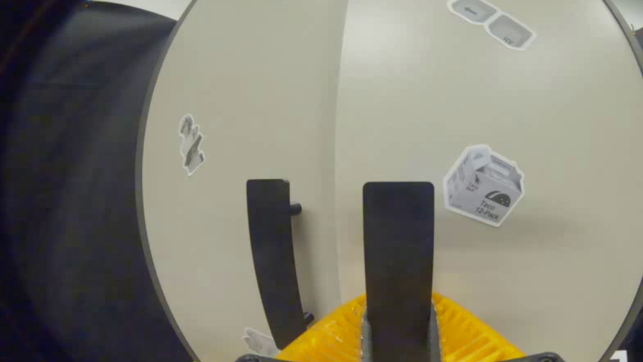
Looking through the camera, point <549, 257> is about 10.9 cm away.
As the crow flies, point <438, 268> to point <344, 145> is 10.2 cm.
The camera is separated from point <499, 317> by 12.0 cm.
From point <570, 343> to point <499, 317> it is 8.6 cm.
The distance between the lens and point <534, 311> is 11.1 cm.
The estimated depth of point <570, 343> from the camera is 9.3 cm.
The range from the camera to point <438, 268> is 13.7 cm.
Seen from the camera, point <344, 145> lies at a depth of 16.0 cm.
